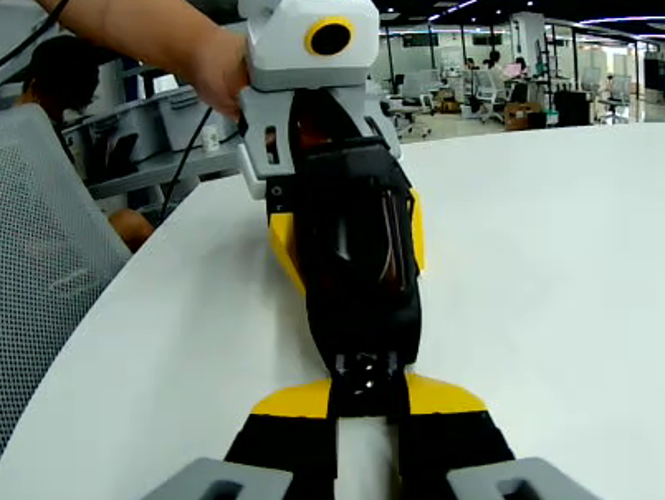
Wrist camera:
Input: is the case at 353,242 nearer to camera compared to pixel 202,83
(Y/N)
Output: Y.
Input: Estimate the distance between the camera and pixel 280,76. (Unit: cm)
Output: About 19.1cm.
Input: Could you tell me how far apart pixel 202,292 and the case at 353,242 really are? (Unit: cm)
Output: About 14.4cm.
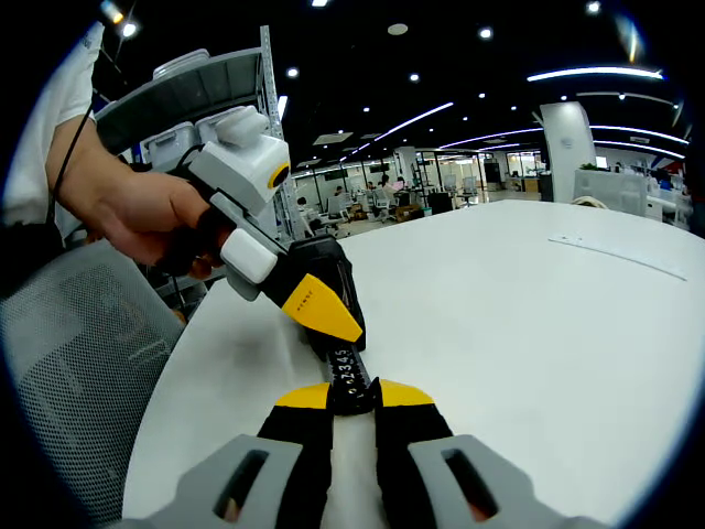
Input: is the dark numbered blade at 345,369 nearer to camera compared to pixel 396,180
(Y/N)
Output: Y.
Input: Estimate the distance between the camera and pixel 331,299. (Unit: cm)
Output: About 14.7cm.
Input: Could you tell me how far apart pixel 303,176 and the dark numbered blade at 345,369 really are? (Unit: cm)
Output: About 570.1cm.
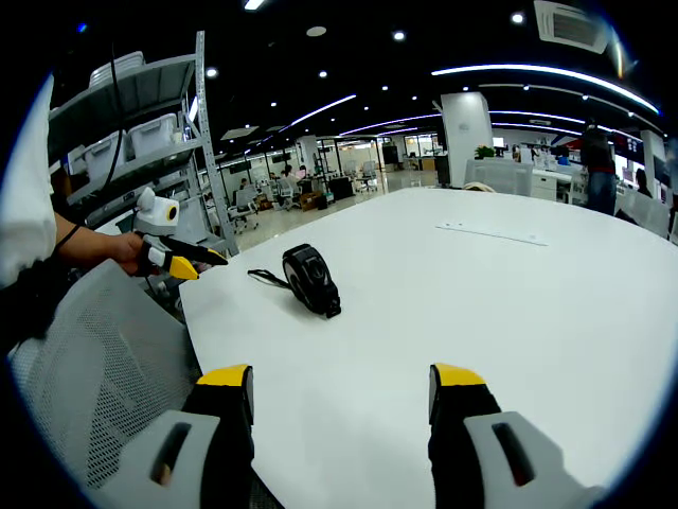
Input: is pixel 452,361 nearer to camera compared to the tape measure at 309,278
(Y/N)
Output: Y.
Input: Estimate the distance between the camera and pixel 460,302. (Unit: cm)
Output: About 27.0cm.
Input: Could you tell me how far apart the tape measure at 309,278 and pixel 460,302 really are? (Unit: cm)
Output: About 20.6cm.
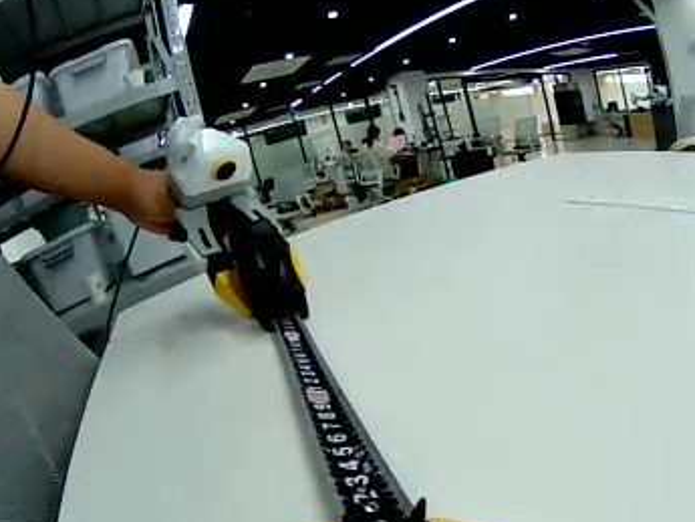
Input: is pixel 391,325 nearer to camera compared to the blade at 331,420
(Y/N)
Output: N.
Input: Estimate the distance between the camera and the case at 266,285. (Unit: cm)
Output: About 34.1cm.
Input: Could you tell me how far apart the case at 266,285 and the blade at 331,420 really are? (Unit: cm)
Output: About 18.1cm.
